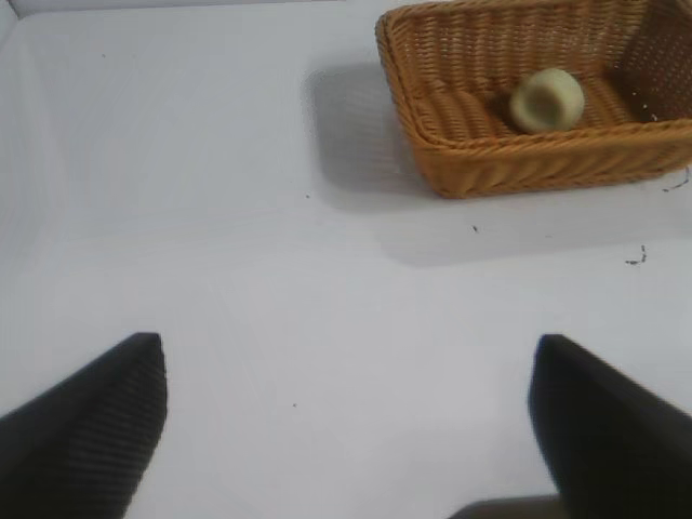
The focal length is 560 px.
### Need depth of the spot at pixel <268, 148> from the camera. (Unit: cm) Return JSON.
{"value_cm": 47.4}

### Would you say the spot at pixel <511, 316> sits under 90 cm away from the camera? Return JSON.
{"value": true}

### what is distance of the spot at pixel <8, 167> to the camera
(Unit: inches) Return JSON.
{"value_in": 18.2}

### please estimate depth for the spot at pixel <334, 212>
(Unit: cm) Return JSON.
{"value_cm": 42.9}

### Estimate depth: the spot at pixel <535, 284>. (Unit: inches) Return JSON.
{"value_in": 15.3}

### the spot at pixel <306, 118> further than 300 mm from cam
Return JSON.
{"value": true}

